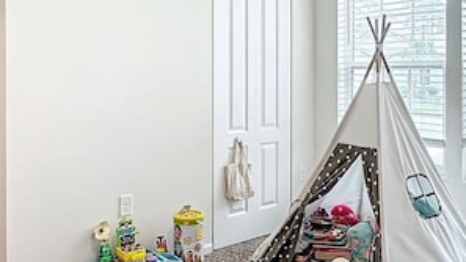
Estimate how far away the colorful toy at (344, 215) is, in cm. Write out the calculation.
Edge pixels: (330, 216), (358, 216)
True size ≈ 19.5 cm
Size in pixels = 358 − 330 = 28 px
Focal length ≈ 500 px
Distance from the camera = focal length × true size / size in pixels = 500 × 19.5 / 28 = 348.2 cm
